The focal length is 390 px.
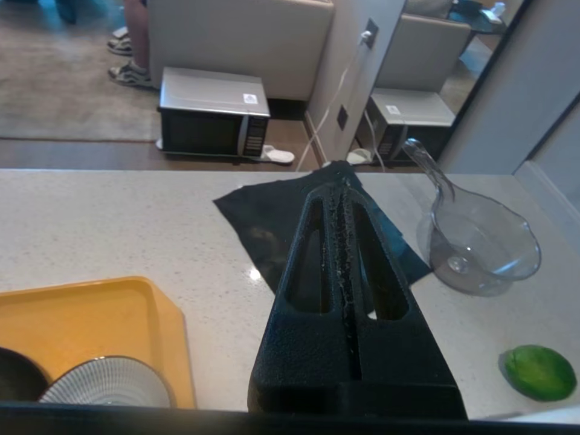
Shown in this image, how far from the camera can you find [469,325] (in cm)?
56.6

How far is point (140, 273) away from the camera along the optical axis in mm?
510

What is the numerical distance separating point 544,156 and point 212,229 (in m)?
0.712

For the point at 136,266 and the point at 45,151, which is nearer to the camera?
the point at 136,266

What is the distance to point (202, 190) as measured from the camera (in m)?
0.634

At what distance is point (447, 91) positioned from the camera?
2.748 metres

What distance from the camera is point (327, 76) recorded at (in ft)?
6.424

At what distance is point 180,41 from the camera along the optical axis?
1.800 metres

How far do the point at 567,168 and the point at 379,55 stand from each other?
90.7 cm

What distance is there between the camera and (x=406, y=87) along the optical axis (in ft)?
7.449

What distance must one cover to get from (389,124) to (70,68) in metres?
1.781

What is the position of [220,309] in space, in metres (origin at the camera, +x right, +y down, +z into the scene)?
(-0.090, 0.120, 0.504)

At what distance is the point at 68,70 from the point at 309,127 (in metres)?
1.372

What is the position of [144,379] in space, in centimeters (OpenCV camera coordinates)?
(-14.3, 15.9, 37.9)

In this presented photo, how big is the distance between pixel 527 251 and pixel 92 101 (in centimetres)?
208.6

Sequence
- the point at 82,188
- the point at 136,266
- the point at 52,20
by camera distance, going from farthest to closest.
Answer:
the point at 52,20, the point at 82,188, the point at 136,266

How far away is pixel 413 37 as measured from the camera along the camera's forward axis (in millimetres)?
2040

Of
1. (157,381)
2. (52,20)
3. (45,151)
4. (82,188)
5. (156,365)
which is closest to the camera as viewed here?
(157,381)

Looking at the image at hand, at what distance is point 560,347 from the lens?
0.578m

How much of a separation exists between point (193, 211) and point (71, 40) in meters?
2.362

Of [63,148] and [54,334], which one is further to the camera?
[63,148]

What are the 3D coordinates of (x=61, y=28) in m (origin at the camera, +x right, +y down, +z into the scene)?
(-1.429, -1.187, 2.417)
